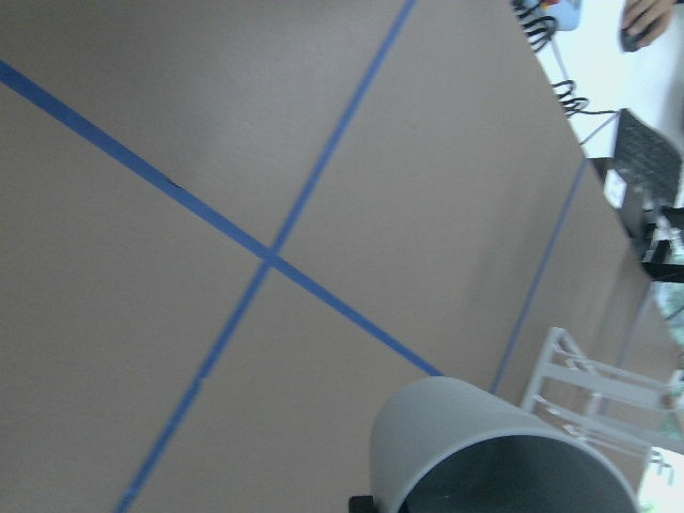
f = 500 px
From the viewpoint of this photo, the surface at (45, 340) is 0.290 m away.
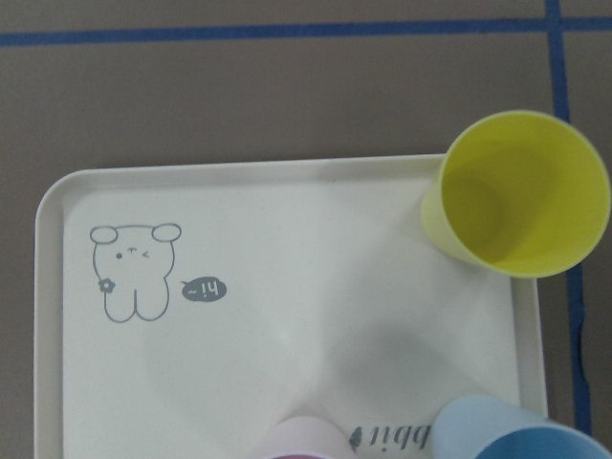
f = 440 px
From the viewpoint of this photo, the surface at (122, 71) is 0.302 m away.
